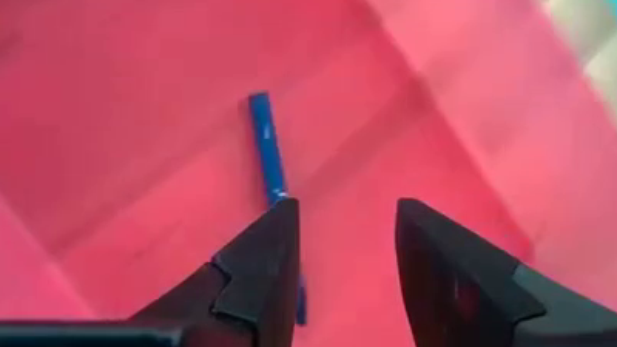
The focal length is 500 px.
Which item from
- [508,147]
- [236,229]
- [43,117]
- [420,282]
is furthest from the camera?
[508,147]

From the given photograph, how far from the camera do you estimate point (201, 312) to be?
62 mm

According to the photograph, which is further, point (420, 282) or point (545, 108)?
point (545, 108)

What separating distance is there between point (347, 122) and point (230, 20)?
65 millimetres

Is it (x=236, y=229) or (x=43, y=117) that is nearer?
(x=43, y=117)

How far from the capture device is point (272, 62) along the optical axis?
0.204 meters

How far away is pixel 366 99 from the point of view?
8.69 inches

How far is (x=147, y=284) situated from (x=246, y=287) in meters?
0.121

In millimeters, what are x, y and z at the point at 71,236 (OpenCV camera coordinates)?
(-79, 21, 169)

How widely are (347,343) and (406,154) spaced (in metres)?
0.084

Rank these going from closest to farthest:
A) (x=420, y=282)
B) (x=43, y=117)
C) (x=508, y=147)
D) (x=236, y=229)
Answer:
(x=420, y=282), (x=43, y=117), (x=236, y=229), (x=508, y=147)

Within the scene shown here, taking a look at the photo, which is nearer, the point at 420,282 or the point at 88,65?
the point at 420,282

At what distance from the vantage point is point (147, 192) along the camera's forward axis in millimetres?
180

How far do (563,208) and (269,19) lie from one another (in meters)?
0.159

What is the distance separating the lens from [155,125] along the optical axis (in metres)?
0.183

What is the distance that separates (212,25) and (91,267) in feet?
0.328

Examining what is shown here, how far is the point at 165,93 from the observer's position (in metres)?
0.185

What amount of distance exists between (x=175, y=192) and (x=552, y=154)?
166 mm

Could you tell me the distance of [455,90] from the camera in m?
0.238

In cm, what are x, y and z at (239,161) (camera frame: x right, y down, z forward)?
(-2.7, -0.5, 19.4)

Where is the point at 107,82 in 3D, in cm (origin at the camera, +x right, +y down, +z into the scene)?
(-7.2, -3.3, 17.7)

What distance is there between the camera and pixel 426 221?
0.094 metres

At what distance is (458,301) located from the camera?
0.075m
